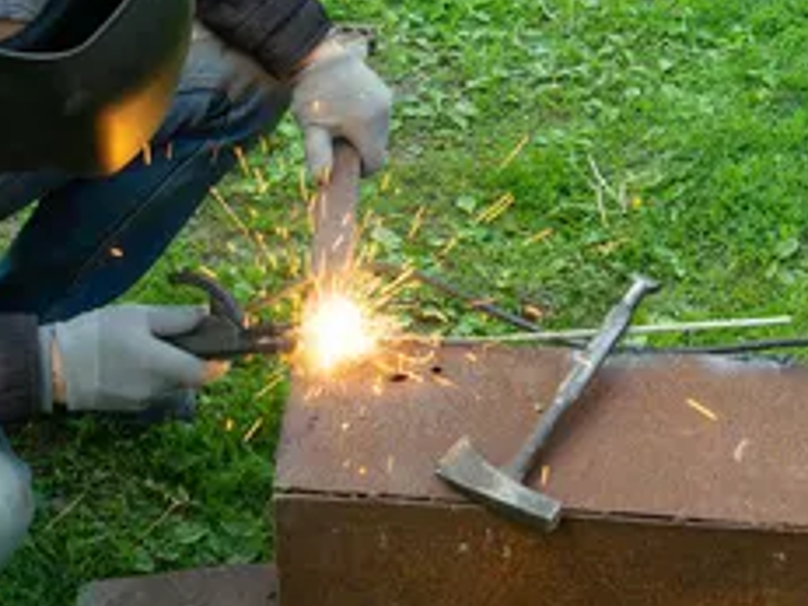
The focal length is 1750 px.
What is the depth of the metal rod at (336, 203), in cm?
315.5
